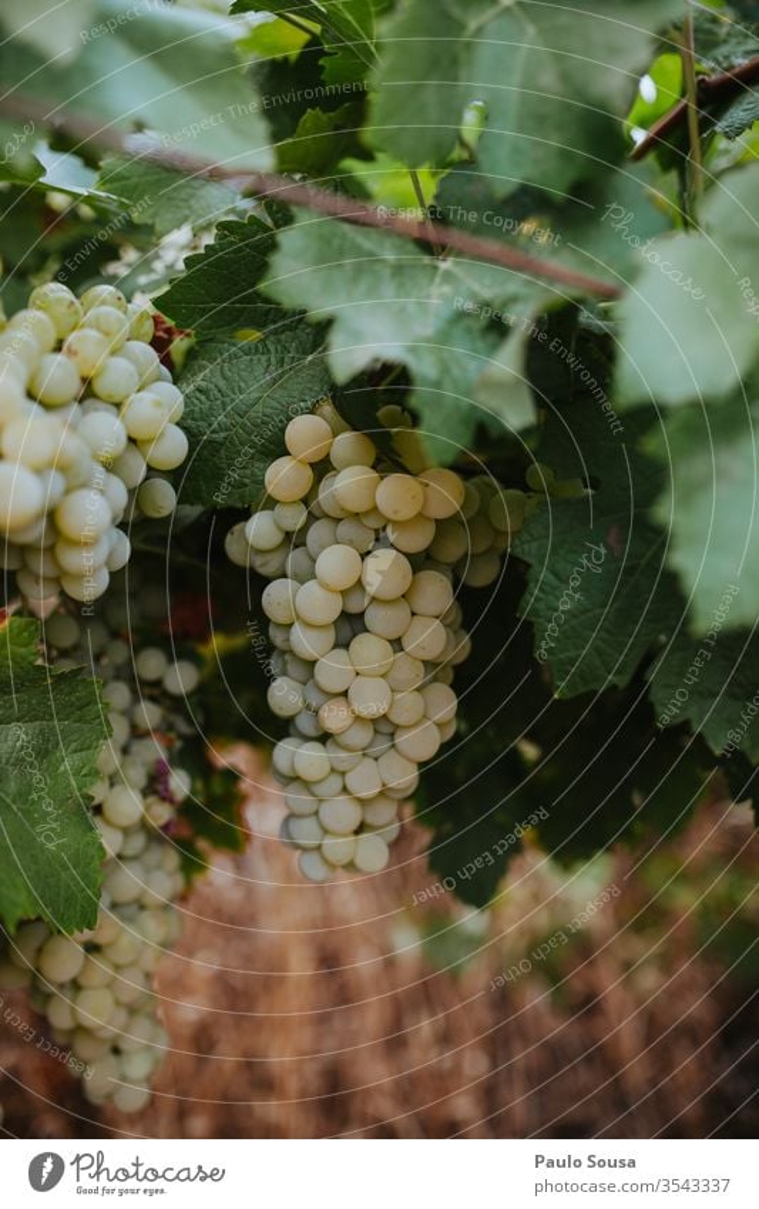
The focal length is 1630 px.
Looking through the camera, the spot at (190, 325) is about 59.8 cm away.
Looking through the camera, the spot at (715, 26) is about 62.8 cm away.
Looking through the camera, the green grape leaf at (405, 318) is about 53.2 cm away.
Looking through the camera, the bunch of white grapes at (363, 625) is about 61.4 cm away.
